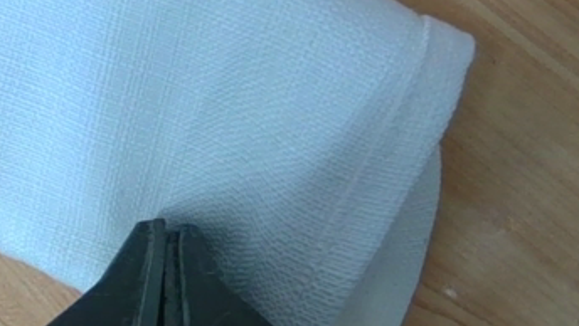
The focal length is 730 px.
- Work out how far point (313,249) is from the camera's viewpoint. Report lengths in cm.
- 12.9 cm
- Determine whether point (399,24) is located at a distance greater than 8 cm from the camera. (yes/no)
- yes
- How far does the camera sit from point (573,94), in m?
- 0.145 m
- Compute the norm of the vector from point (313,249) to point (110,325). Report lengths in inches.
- 1.9 in
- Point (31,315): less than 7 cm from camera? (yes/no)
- no
